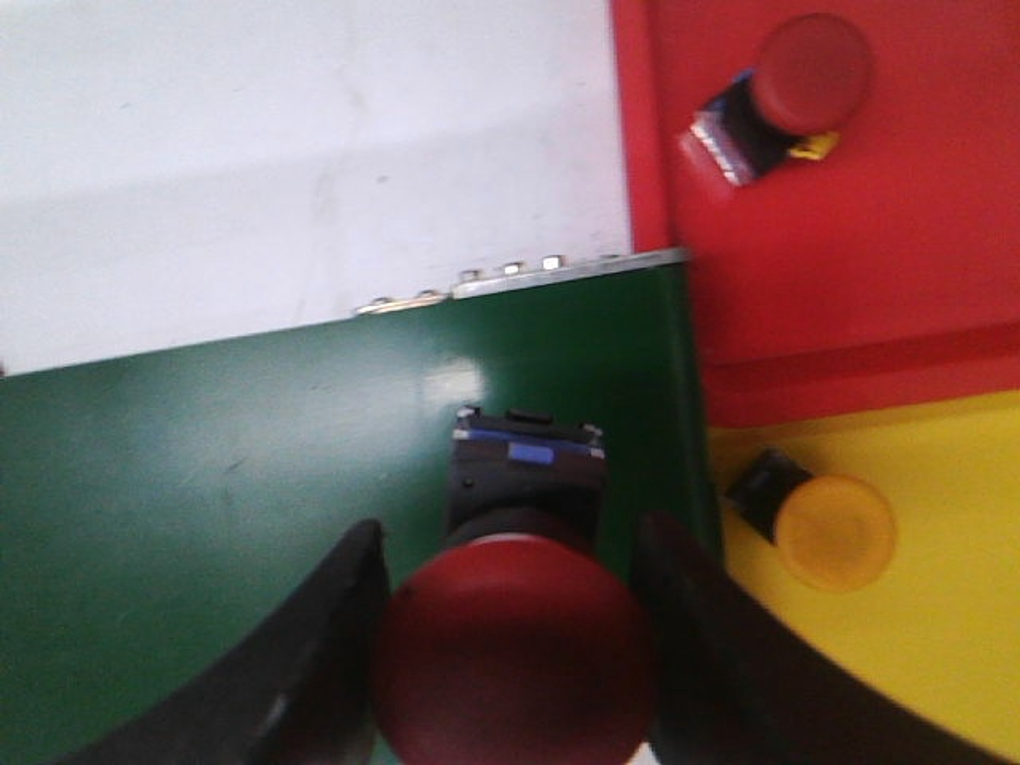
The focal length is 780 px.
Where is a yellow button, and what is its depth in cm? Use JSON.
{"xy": [834, 521], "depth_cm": 25.2}
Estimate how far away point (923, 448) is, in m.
0.326
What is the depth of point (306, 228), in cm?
32.8
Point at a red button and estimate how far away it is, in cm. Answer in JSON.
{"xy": [813, 72], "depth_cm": 24.9}
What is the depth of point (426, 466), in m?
0.258
